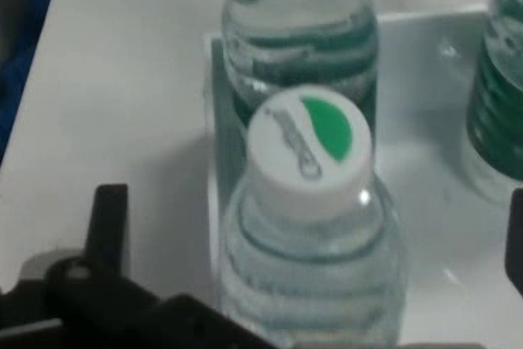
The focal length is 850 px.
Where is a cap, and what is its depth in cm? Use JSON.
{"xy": [307, 134], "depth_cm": 23.0}
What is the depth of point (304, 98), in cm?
23.7
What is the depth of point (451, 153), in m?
0.416
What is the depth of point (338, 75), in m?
0.318
